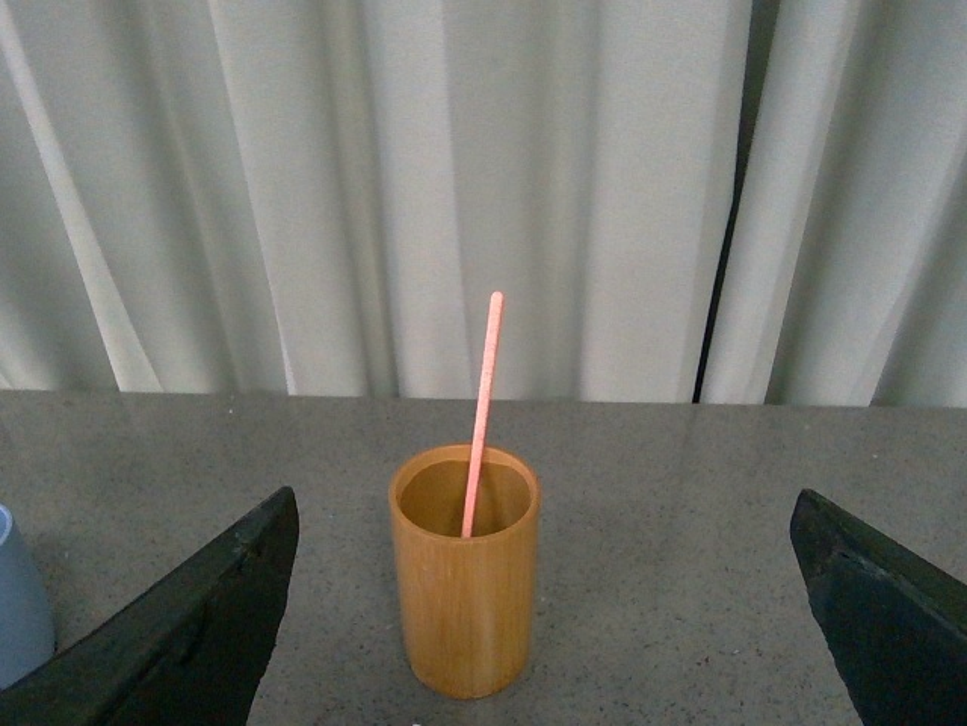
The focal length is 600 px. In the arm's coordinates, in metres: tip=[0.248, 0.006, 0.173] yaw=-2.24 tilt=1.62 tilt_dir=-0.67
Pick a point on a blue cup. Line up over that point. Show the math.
Blue cup: at (24, 605)
Spot straight below the gripper: below the image
Gap right in the image ~ -0.294 m
Gap up in the image ~ 0.178 m
Image right, in the arm's axes = (cos(yaw), sin(yaw)) = (cos(-2.24), sin(-2.24)) = (-0.620, -0.784)
Image up, in the arm's axes = (-sin(yaw), cos(yaw)) = (0.784, -0.620)
Move = gap right * image right + gap up * image up = -0.294 * (-0.620, -0.784) + 0.178 * (0.784, -0.620) = (0.322, 0.120) m
Goal = tip + move = (0.248, 0.006) + (0.322, 0.120) = (0.570, 0.126) m
Length of the move = sqrt(0.322**2 + 0.120**2) = 0.344 m
Lined up before the move (within 0.02 m)? 0.344 >= 0.02, so no
